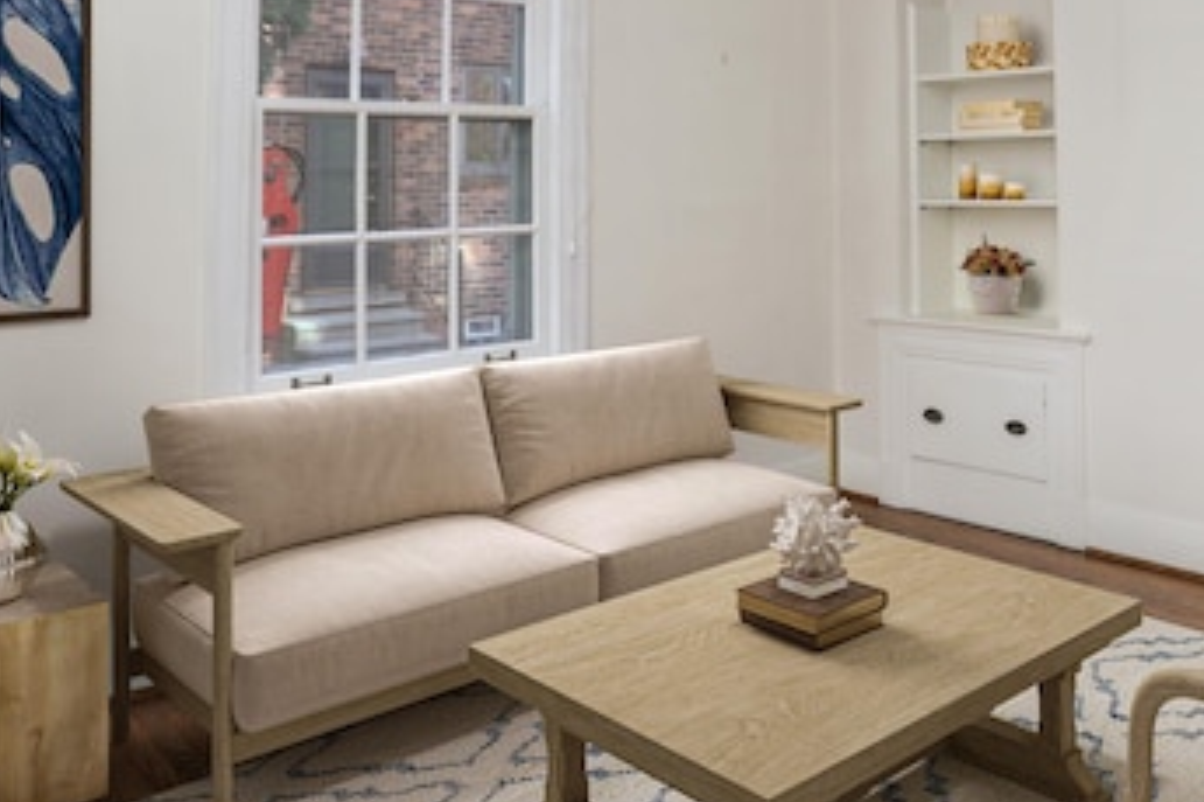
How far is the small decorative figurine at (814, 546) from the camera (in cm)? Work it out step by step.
Endpoints: (814, 494), (814, 599)
Actual size ~ 20.6 cm
Size in the image = 599 - 494 = 105 px
Focal length ~ 1180 px
Depth = focal length * actual size / size in the image = 1180 * 20.6 / 105 = 231.5 cm
